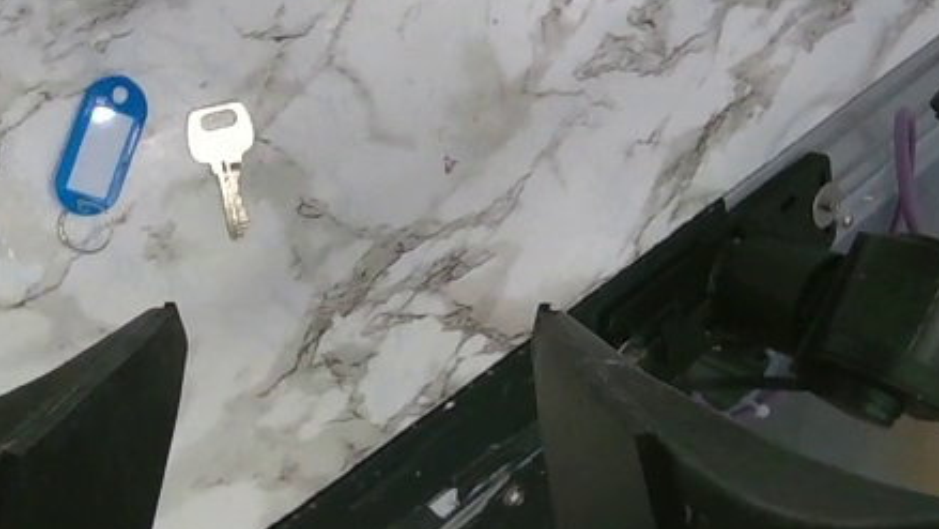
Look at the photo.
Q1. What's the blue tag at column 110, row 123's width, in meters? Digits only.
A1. 0.022

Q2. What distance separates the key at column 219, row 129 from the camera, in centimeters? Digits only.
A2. 30.8

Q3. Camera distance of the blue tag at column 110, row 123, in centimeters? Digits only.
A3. 28.6

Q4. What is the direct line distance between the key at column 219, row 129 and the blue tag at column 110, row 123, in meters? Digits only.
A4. 0.040

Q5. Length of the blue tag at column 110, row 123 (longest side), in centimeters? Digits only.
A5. 4.8

